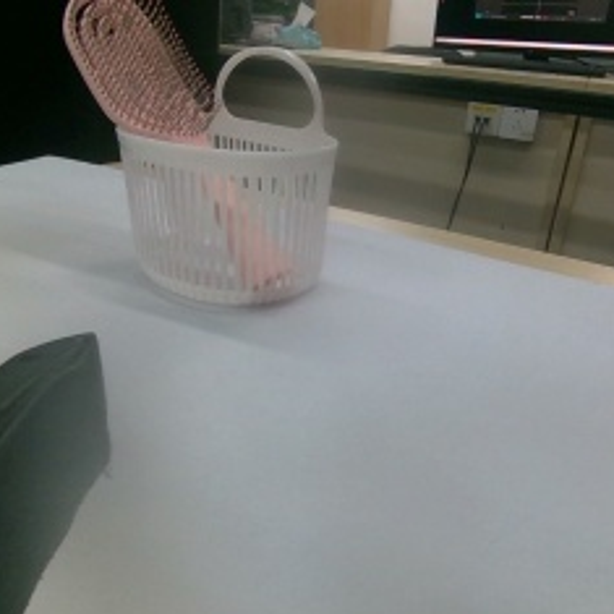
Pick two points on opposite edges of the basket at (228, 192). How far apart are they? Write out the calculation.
Real span ≈ 12.3 cm
Edge pixels: (130, 195), (334, 163)
Apparent span = √((334 - 130)² + (195 - 163)²) = 206 px
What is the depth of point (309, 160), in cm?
31.1
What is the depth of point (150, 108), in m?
0.371
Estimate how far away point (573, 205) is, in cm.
144.3
